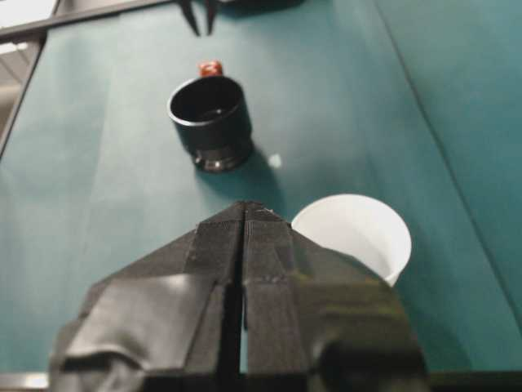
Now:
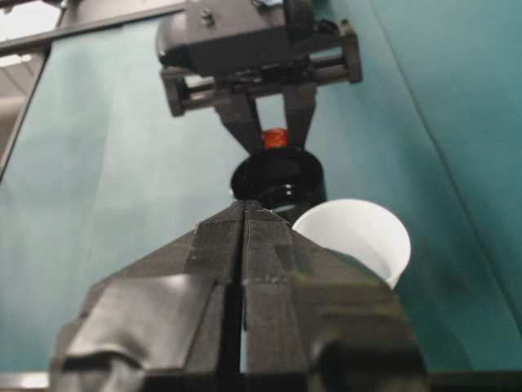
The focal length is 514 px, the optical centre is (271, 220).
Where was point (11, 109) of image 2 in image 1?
[6, 96]
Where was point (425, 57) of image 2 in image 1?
[427, 49]
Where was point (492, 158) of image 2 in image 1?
[493, 154]
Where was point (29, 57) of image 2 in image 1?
[25, 45]
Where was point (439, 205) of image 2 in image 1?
[439, 201]
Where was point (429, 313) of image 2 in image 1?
[428, 311]
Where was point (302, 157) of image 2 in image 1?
moved
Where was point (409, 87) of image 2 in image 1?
[411, 80]
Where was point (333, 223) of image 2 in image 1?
[332, 219]
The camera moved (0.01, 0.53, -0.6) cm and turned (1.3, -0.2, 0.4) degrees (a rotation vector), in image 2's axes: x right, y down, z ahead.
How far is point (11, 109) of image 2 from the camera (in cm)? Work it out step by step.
In image 1: (6, 96)
Lens distortion: small
Corrected for the turn = (6, 96) rotated by (-1.3, 0.2, -0.4) degrees = (9, 110)
Disparity in x = 9 - 11 = -2 px, too small to triangulate
Depth ~ 68.5 cm
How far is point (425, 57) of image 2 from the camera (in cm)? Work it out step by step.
In image 1: (427, 49)
Lens distortion: small
Corrected for the turn = (427, 49) rotated by (-1.3, 0.2, -0.4) degrees = (427, 61)
Disparity in y = 61 - 57 = 4 px, too small to triangulate
Depth ~ 58.4 cm
